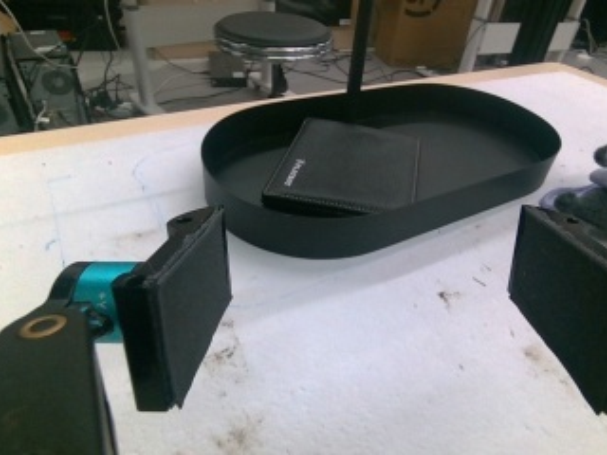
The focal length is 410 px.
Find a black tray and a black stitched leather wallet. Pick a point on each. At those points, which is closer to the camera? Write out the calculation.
Black tray: pixel (488, 143), depth ≈ 38.0 cm
Black stitched leather wallet: pixel (346, 171), depth ≈ 28.8 cm
Comparison: 28.8 < 38.0
Closer: black stitched leather wallet
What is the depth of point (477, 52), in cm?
207.4
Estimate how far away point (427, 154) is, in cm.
35.1
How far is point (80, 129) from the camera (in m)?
0.332
